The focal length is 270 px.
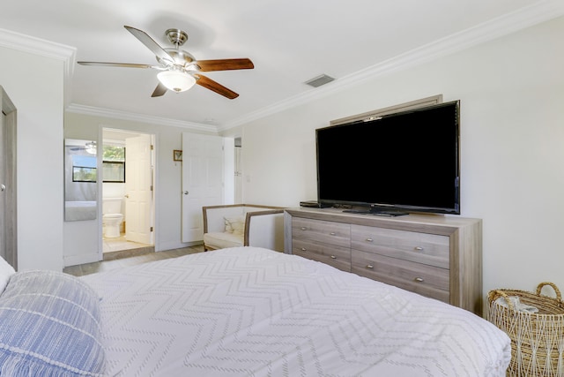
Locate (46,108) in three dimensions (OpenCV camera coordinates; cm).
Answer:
(-209, -71, 240)

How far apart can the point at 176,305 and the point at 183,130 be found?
4.62m

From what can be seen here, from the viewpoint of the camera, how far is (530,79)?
6.30 feet

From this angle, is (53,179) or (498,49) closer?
(498,49)

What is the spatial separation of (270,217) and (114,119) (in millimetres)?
3161

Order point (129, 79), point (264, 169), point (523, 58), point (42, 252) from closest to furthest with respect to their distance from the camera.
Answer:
point (523, 58) < point (42, 252) < point (129, 79) < point (264, 169)

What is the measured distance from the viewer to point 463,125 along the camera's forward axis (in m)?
2.23

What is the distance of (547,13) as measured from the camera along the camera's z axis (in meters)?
1.84

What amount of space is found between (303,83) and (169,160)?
3007mm

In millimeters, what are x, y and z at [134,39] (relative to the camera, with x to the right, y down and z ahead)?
(-1217, -1228, 2234)

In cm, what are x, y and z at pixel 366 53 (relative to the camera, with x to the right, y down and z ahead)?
(78, -124, 250)

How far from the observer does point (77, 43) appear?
2328mm

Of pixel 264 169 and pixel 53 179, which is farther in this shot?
pixel 264 169

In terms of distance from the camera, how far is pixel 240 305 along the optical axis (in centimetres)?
106

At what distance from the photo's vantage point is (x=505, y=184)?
2016mm

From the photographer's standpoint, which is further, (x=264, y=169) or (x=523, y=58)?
(x=264, y=169)

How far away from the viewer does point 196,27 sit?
2.09 m

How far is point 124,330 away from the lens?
90 cm

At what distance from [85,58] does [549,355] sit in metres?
4.21

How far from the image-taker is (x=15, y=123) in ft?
7.35

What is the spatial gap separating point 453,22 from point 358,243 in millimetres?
1863

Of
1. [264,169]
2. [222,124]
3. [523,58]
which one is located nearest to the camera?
[523,58]

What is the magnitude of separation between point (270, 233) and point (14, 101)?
8.90 feet
